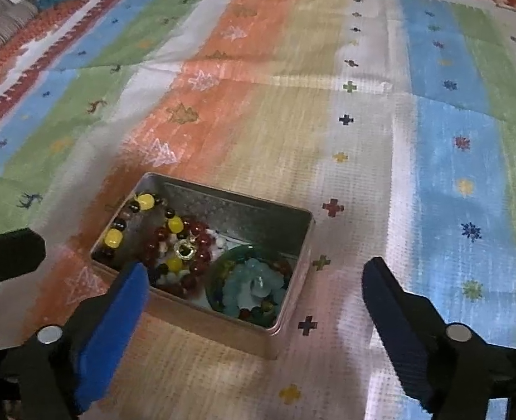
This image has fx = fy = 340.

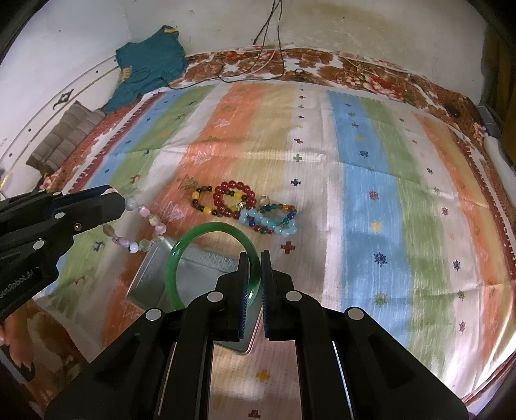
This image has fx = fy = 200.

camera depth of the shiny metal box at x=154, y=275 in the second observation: 0.21 m.
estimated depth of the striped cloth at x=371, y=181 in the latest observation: 0.32 m.
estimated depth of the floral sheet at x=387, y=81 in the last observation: 0.57 m.
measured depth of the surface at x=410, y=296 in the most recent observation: 0.20 m.
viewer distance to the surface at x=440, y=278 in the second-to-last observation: 0.26 m.
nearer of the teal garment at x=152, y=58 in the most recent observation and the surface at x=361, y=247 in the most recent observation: The surface at x=361, y=247 in the most recent observation.
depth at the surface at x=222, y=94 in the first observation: 0.41 m.
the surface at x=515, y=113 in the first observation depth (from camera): 0.36 m.
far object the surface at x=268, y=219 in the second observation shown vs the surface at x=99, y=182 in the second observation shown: The surface at x=99, y=182 in the second observation shown.
